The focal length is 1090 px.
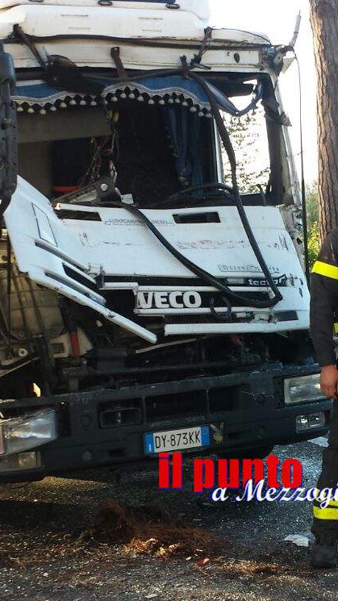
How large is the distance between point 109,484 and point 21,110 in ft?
7.79

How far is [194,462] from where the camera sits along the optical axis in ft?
20.0

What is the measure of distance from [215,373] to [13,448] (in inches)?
47.6

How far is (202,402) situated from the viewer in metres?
5.61

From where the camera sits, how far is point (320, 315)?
5.01 meters

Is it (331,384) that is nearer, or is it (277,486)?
(331,384)

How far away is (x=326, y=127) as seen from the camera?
1113cm

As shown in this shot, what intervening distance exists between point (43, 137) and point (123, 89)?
0.51 m

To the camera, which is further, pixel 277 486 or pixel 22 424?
pixel 277 486

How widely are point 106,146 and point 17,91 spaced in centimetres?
62

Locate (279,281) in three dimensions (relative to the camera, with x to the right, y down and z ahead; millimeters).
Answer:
(602, -101, 5922)

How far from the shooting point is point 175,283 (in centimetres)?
554

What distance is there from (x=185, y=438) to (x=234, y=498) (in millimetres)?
1007

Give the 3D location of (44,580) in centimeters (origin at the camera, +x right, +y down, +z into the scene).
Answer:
(-58, 131, 507)

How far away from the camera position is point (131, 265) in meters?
5.48

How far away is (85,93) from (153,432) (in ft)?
6.29

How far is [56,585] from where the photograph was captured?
4987 mm

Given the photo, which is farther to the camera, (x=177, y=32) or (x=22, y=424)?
(x=177, y=32)

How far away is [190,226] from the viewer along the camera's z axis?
5942mm

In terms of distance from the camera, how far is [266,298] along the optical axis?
578 centimetres

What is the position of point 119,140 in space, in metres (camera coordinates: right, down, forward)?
(-0.27, -0.90, 6.25)
